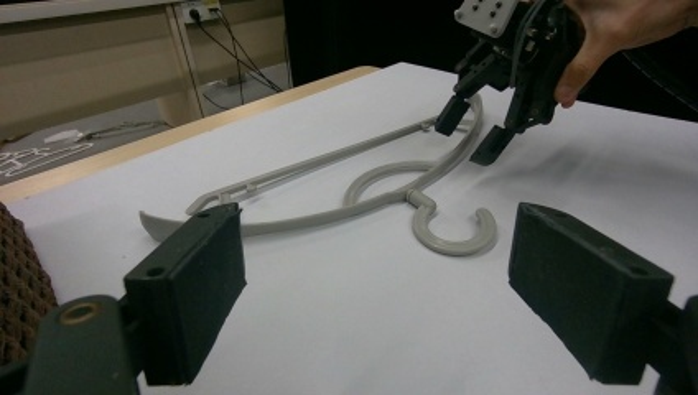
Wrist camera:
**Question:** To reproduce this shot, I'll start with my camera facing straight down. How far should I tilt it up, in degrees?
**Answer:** 54°

